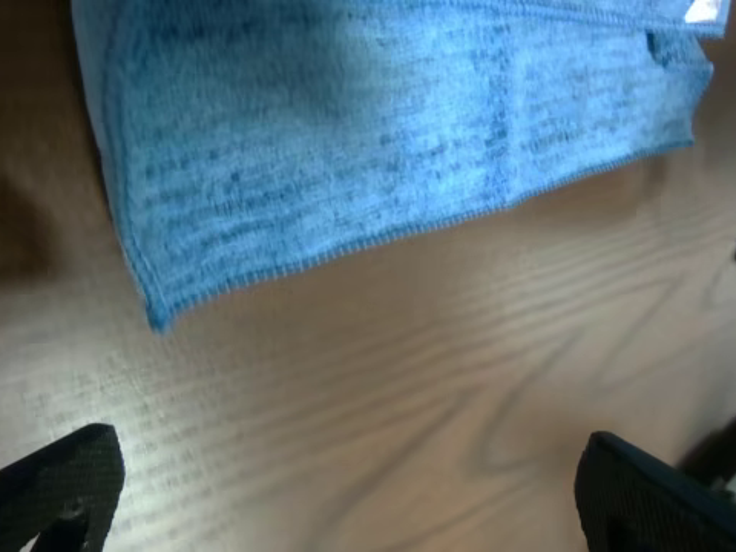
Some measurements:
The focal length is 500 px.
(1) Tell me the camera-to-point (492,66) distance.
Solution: 6.9 in.
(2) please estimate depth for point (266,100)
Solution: 5.1 in.
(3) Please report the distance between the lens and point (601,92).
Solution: 8.5 in.
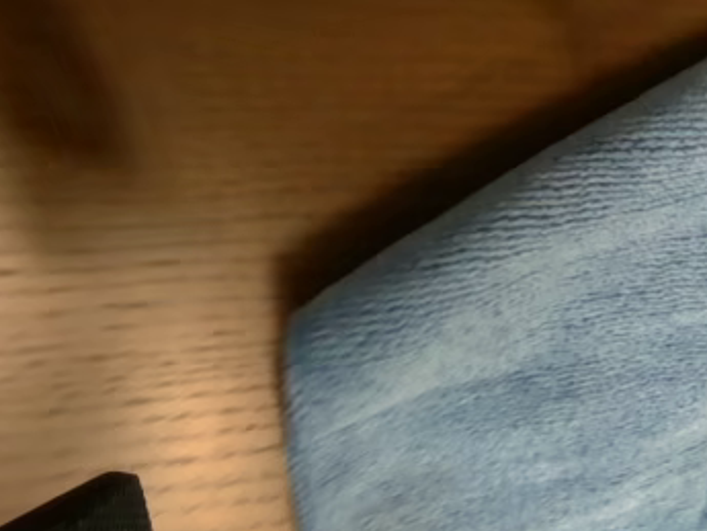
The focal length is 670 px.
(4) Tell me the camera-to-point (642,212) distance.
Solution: 6.4 in.
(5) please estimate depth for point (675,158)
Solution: 6.3 in.
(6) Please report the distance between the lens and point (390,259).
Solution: 5.7 in.
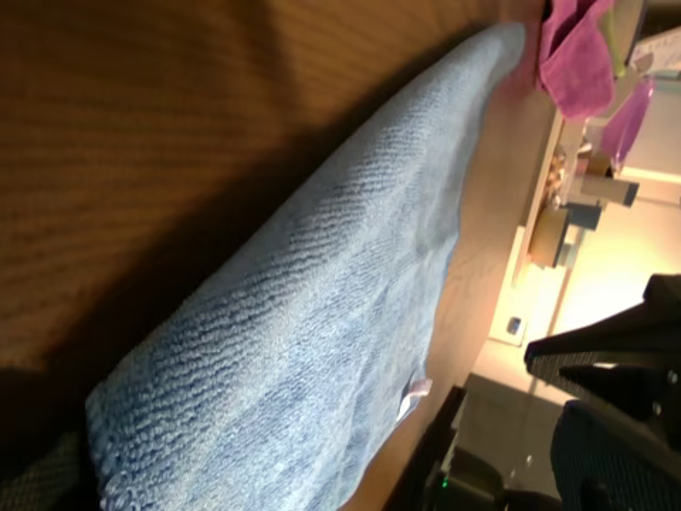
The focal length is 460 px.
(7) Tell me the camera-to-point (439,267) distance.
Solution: 12.5 in.
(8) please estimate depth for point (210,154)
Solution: 3.9 in.
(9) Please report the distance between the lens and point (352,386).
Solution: 8.1 in.
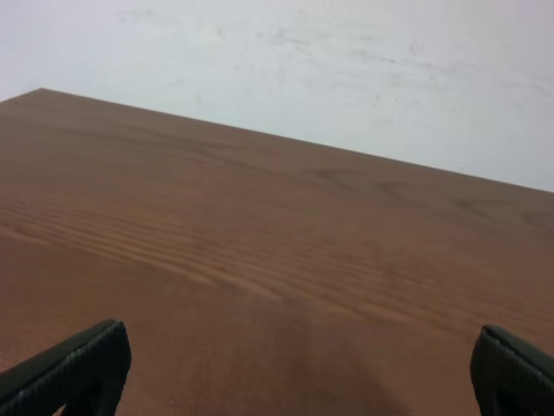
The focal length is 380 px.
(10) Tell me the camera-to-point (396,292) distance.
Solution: 13.7 in.
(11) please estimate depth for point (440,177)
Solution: 22.6 in.
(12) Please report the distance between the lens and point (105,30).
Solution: 24.7 in.
